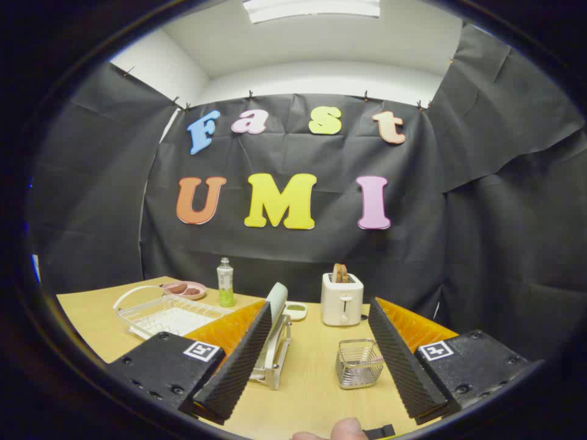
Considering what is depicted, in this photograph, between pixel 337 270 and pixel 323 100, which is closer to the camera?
pixel 337 270

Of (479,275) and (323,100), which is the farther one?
(323,100)

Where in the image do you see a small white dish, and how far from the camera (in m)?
[296, 310], 0.644 m

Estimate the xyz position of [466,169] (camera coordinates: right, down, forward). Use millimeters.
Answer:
(758, -275, 596)

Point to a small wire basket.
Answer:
[358,364]

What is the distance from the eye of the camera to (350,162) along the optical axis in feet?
2.99

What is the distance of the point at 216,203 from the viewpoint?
971 millimetres

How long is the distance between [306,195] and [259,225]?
0.28m

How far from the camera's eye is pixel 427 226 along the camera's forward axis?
2.624 feet

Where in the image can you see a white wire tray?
(167, 315)

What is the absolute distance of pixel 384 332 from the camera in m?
0.09

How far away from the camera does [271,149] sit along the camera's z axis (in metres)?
0.97

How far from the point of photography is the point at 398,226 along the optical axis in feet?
2.75

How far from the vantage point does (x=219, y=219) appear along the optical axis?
95.9 cm

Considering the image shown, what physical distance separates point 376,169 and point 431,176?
0.31 metres

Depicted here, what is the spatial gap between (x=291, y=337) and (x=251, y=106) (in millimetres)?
1356

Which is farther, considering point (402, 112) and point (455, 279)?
point (402, 112)

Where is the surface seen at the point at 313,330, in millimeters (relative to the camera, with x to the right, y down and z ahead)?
(48, 379, 501)

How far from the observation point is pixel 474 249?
0.54 m

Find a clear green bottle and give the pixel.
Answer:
[225,282]

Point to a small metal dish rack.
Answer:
(273, 366)

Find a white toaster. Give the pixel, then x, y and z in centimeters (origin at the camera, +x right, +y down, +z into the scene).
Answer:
(342, 299), at (13.7, 26.8, 51.8)

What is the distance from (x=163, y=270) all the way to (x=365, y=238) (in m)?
1.16
